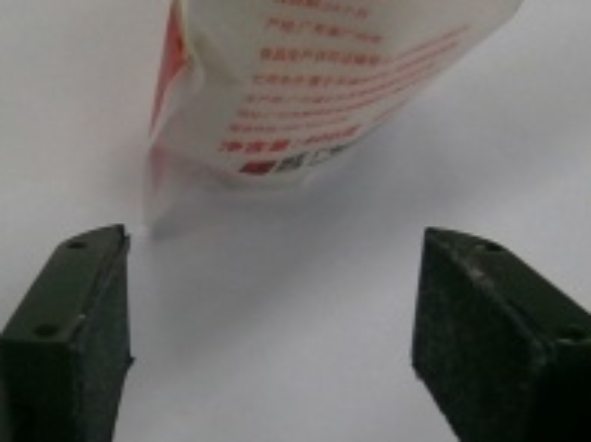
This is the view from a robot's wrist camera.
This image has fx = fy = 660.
Figure out whether the surface at [425, 95] or the pouch located at [340, 43] is nearer the camera. Reply in plain English.
That would be the pouch located at [340, 43].
Tell me the distance from the camera to the surface at [28, 161]. No need to be exact. Reply in plain English.
Its depth is about 18 centimetres.
camera to the surface at [207, 270] distance pls
No need to be exact. Reply in plain English.
About 18 centimetres.
